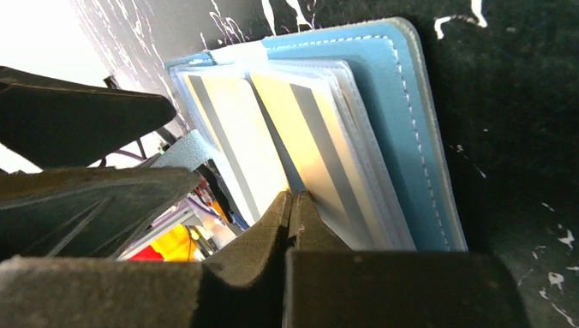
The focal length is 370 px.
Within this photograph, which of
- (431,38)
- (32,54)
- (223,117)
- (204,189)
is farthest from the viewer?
(32,54)

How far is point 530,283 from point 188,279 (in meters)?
0.082

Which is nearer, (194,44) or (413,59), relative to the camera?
(413,59)

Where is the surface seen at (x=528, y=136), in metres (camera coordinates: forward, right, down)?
(0.062, 0.042, -0.005)

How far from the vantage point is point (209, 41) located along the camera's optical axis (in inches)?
6.38

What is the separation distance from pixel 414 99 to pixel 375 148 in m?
0.017

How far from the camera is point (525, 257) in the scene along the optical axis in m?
0.079

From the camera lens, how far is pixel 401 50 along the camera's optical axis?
7.1cm

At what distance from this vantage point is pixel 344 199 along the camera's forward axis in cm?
10.9

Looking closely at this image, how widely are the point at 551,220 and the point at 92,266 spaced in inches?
2.96

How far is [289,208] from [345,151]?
36 mm

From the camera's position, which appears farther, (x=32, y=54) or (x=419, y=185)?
(x=32, y=54)

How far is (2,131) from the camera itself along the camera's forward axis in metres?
0.181

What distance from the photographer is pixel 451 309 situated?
0.098ft

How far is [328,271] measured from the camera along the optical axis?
0.106ft

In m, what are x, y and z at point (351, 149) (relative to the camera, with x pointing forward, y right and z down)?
(0.090, 0.015, -0.004)

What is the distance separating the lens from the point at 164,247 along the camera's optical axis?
0.941 meters

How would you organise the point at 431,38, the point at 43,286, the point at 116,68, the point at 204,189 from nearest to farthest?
the point at 43,286
the point at 431,38
the point at 204,189
the point at 116,68

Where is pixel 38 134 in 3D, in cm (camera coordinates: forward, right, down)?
(18.8, -12.3, -1.4)

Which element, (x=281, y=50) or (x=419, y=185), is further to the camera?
(x=281, y=50)

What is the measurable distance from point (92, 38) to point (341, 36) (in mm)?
543

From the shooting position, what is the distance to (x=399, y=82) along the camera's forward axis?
0.074 m

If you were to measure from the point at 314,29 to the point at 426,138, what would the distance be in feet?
0.136
